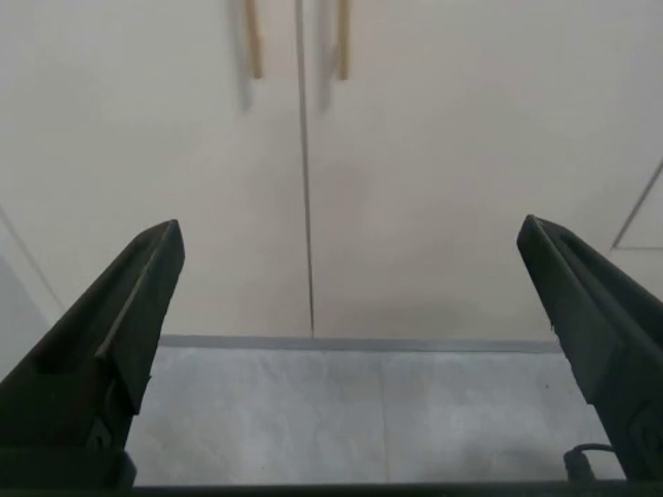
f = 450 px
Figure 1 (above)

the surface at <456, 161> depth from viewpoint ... 480 mm.
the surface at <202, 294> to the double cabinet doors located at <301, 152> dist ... 272 mm.
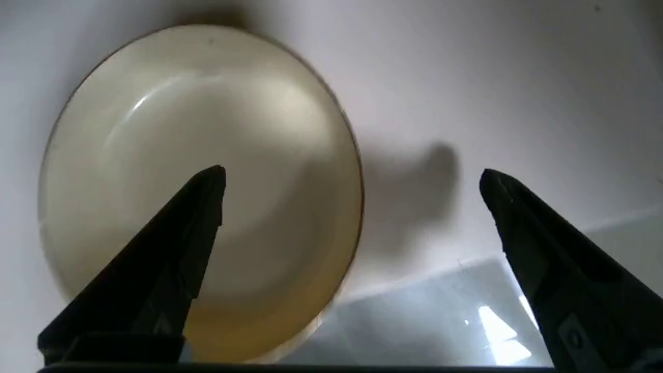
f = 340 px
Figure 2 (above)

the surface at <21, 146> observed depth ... 188 mm.
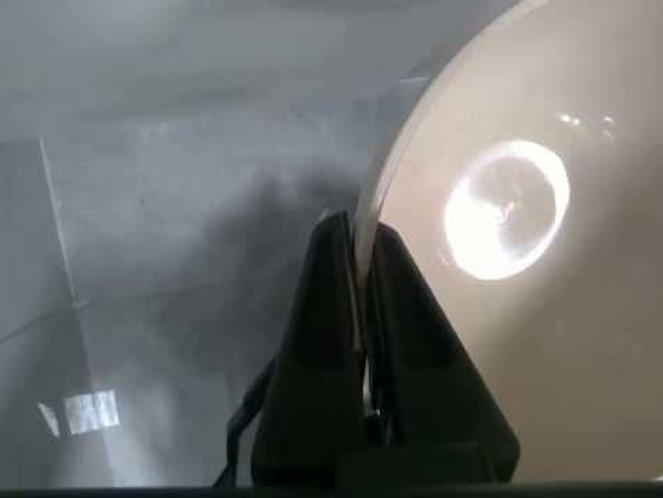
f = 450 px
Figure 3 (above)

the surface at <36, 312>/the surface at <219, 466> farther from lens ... The surface at <219, 466>.
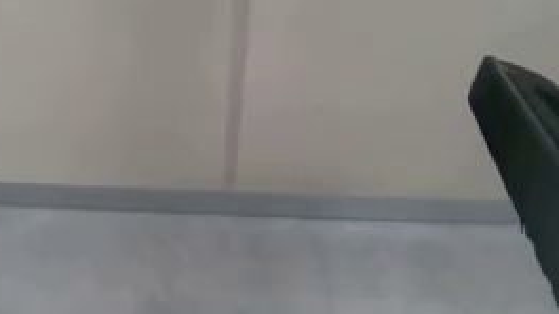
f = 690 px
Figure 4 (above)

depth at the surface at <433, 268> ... 870 mm.
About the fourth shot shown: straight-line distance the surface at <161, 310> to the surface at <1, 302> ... 188 mm.
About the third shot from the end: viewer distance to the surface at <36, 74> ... 188 mm.
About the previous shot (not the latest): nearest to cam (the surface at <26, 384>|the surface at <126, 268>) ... The surface at <26, 384>.
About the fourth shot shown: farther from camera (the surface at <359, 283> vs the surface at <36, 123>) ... The surface at <359, 283>.
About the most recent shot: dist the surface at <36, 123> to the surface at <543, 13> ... 476 mm.
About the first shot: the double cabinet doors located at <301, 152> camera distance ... 474 mm.
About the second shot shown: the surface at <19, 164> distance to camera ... 188 mm.
